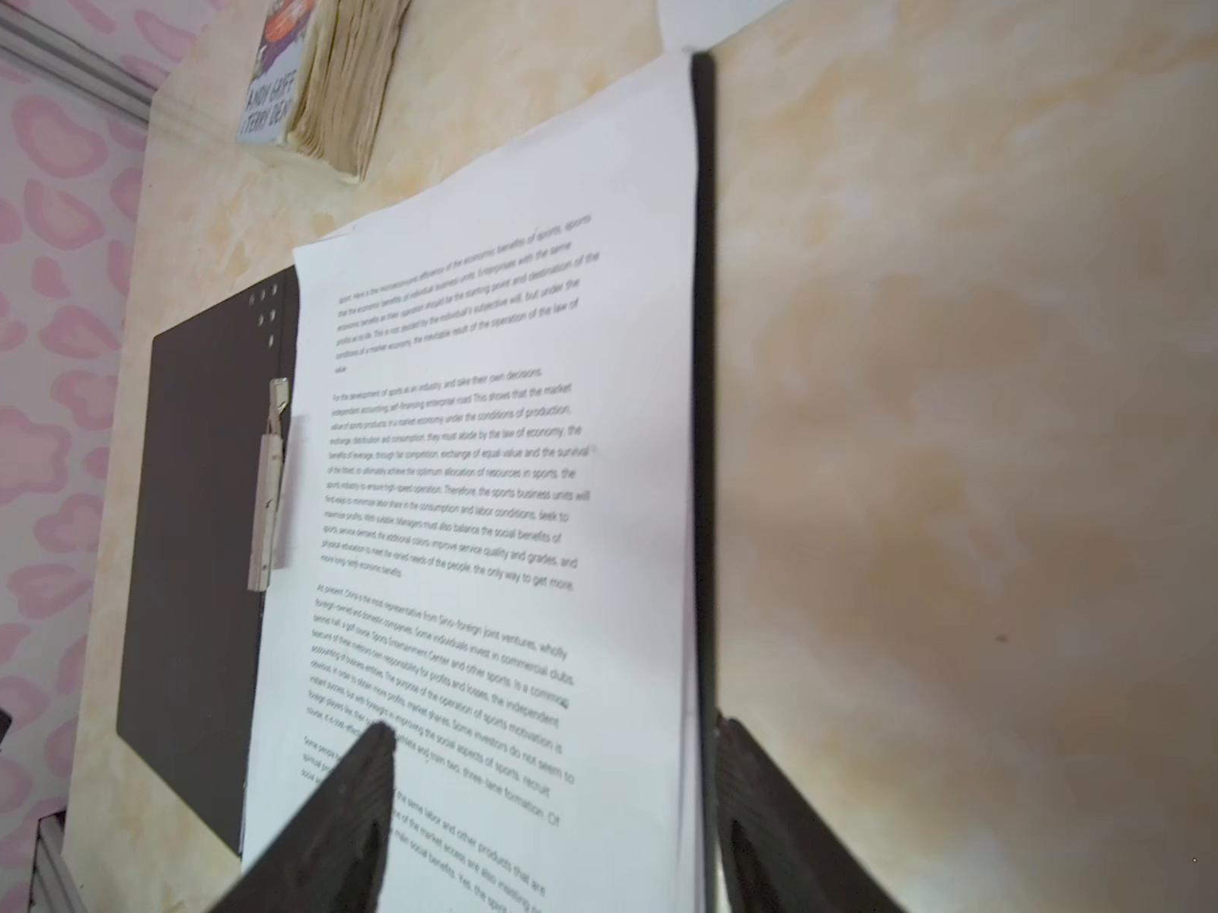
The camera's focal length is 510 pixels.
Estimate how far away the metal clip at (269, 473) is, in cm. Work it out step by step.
Actual size ≈ 10.2 cm
Edges: (258, 591), (278, 378)
Apparent size = sqrt((278 - 258)^2 + (591 - 378)^2) = 214 px
Depth = focal length * actual size / apparent size = 510 * 10.2 / 214 = 24.3 cm
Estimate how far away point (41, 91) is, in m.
0.522
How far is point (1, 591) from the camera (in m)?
0.509
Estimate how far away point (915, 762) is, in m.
0.107
